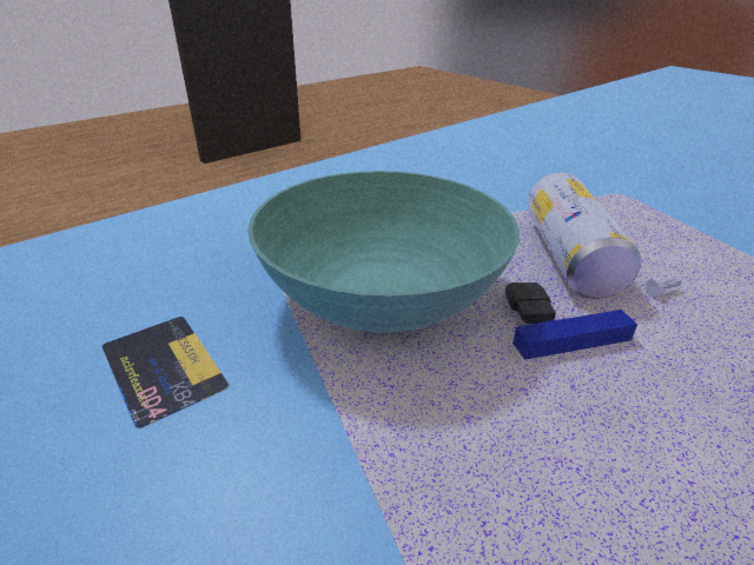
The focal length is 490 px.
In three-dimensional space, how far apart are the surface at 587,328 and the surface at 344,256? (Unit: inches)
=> 8
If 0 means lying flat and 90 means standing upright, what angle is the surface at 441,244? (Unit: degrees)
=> 47
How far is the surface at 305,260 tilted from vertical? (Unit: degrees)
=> 45
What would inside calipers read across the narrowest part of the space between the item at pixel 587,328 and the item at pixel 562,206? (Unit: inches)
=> 1
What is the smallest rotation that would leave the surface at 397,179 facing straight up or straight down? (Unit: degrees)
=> 73
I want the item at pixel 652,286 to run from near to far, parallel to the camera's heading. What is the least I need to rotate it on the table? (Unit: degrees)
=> 70
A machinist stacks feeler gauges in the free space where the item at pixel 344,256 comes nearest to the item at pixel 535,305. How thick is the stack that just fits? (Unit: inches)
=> 1
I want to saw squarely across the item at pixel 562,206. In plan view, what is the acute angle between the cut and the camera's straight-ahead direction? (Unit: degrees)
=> 89
